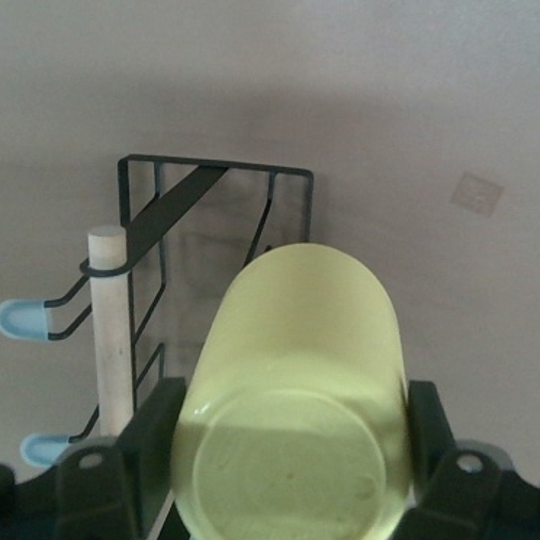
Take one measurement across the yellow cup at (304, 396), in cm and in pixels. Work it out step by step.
Physical span ≈ 5.4 cm
Opposite edges: (187, 396), (404, 396)
Span in the image = 404 − 187 = 217 px
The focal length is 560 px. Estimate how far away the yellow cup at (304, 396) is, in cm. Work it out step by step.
Depth = focal length × physical span ÷ span in the image = 560 × 5.4 ÷ 217 = 13.9 cm
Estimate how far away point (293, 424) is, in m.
0.130
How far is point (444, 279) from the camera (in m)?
0.392
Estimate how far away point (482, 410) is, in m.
0.421
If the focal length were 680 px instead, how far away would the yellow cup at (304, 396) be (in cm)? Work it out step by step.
Depth = focal length × physical span ÷ span in the image = 680 × 5.4 ÷ 217 = 16.9 cm
